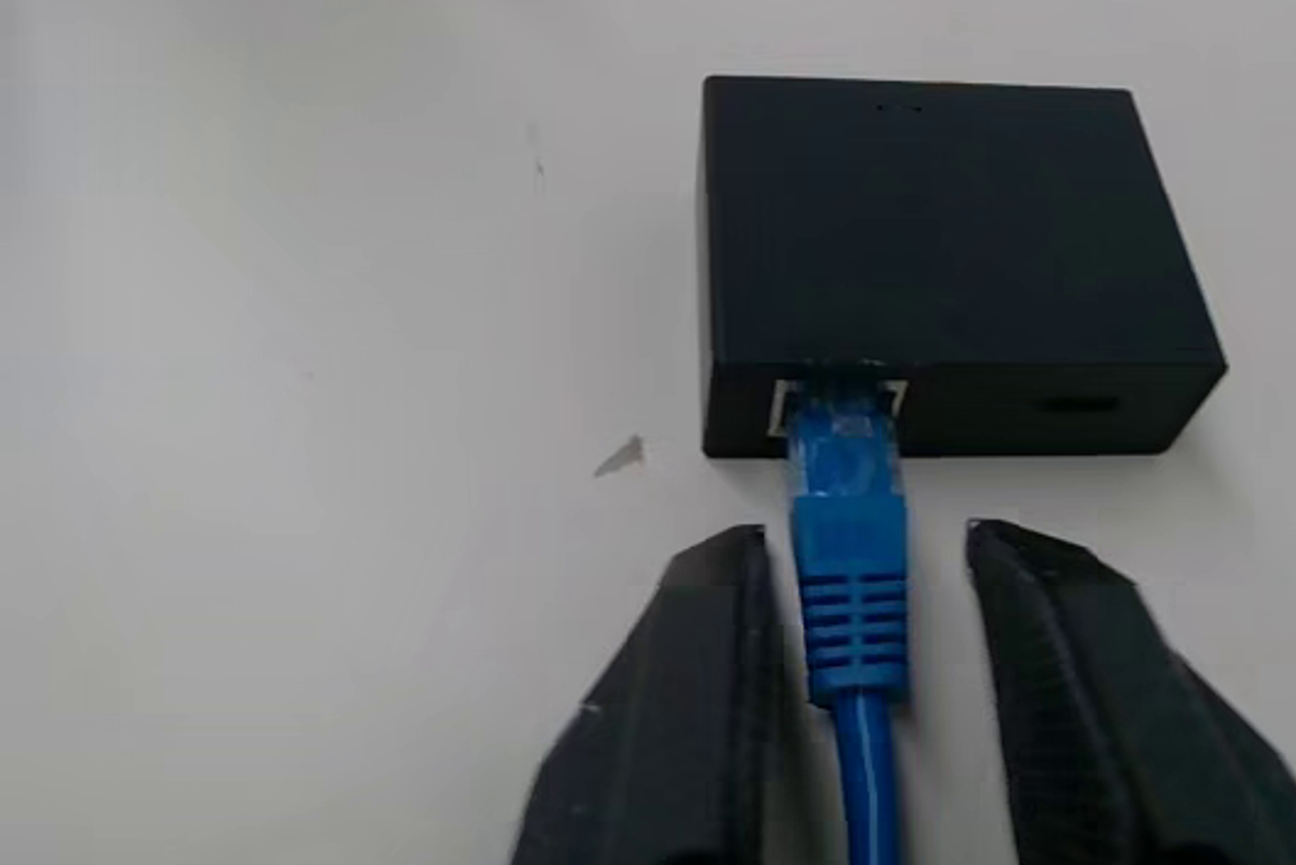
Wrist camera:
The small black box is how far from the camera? 113 mm
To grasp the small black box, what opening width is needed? 58 mm
